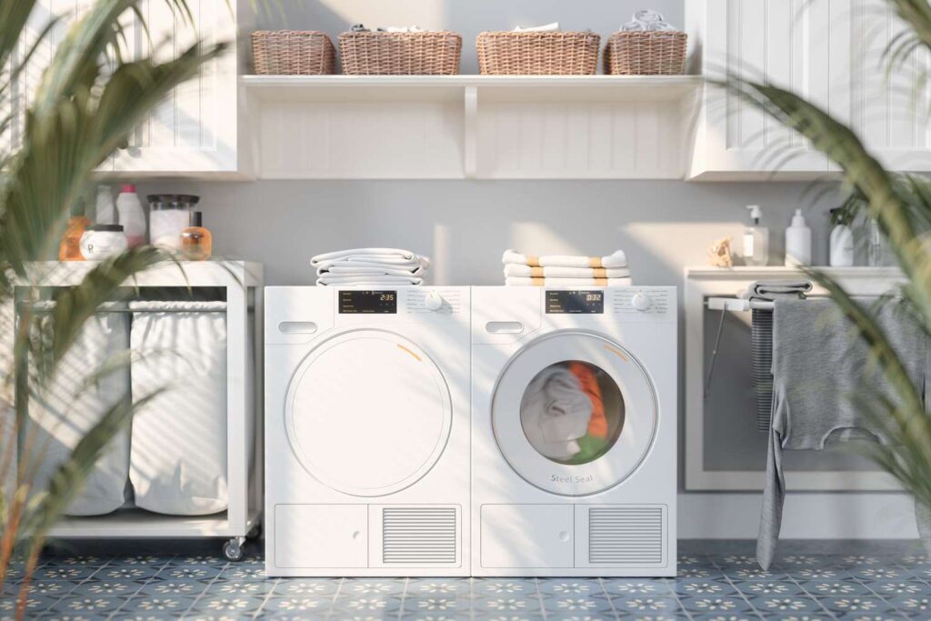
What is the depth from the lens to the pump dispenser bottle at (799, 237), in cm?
288.3
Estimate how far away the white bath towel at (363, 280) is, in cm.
257.0
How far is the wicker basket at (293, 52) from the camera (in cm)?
272.7
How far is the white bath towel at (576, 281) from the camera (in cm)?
259.0
